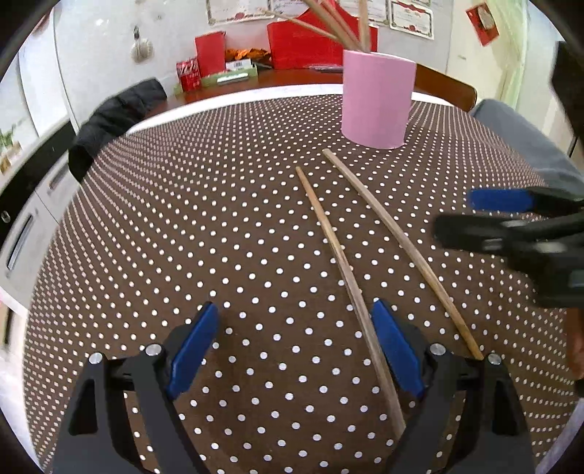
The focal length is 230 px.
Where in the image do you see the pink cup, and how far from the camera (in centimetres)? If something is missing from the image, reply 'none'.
(x=378, y=99), 18.1 cm

